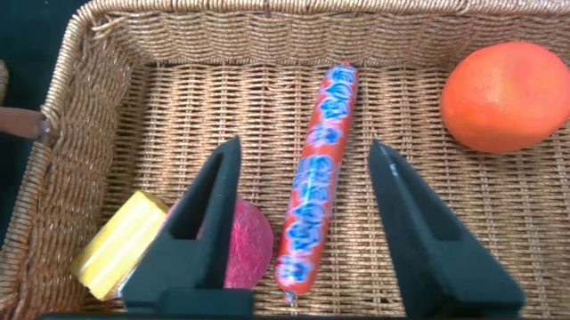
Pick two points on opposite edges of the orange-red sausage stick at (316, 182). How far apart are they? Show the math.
Physical size ≈ 3.0 cm
Endpoints: (294, 178), (336, 187)
Apparent size = √((336 - 294)² + (187 - 178)²) = 43 px
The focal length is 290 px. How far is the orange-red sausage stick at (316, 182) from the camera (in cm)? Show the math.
Depth = focal length · physical size / apparent size = 290 · 3.0 / 43 = 20.2 cm
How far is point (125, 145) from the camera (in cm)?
23.3
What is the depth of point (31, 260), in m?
0.162
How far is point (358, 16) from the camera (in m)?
0.203
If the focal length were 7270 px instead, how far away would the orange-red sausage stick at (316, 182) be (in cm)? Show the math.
Depth = focal length · physical size / apparent size = 7270 · 3.0 / 43 = 507.2 cm
